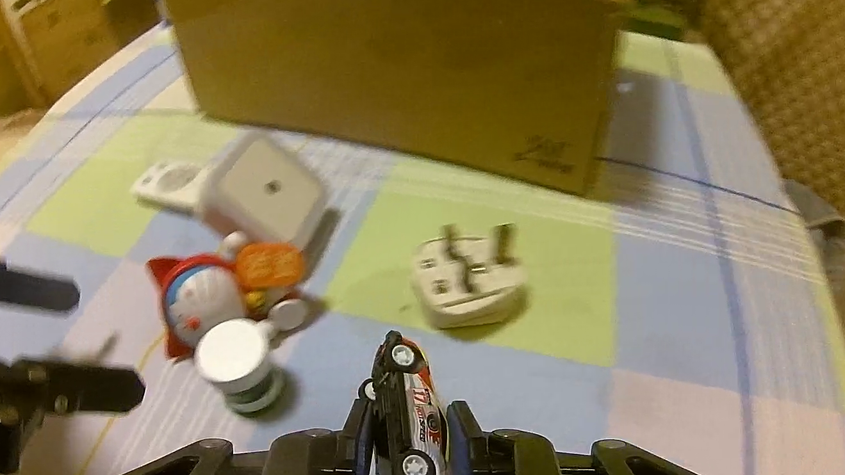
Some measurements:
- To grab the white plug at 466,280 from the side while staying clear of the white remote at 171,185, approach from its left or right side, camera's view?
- Right
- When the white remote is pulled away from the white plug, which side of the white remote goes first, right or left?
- Left
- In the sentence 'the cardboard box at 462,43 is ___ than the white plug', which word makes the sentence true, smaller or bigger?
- Bigger
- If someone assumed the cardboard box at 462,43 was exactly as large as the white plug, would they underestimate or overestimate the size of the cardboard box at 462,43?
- Underestimate
